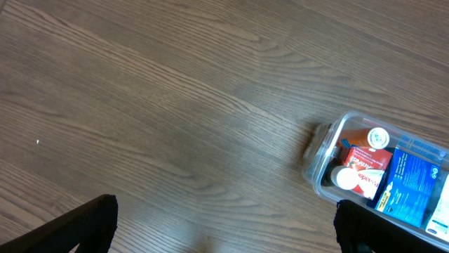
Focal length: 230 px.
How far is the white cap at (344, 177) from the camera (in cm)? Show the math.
Physical span ≈ 2.9 cm
Endpoints: (342, 188), (347, 167)
Span in the image = √((347 − 342)² + (188 − 167)²) = 22 px
Depth = focal length × physical span ÷ span in the image = 230 × 2.9 ÷ 22 = 30.3 cm
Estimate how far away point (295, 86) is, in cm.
42.6
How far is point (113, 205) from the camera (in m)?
0.09
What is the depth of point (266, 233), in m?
0.41
